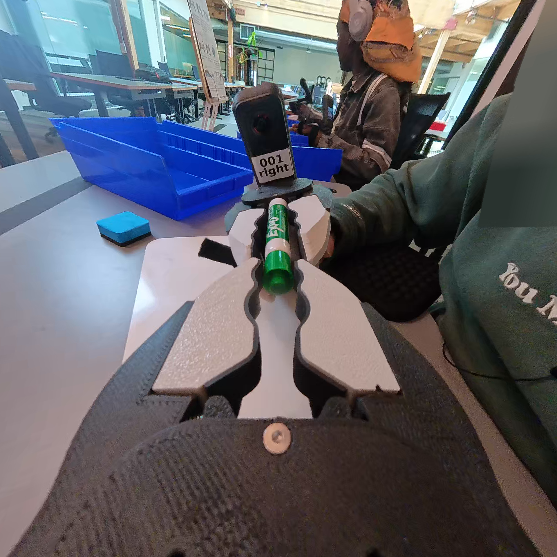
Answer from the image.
the point at (51,8) distance from lens - 3.82 m
the point at (460,215) z distance from camera - 0.32 m
closer one (the point at (484,265), the point at (21,65)) - the point at (484,265)
larger camera distance the point at (138,56) or the point at (71,106) - the point at (138,56)
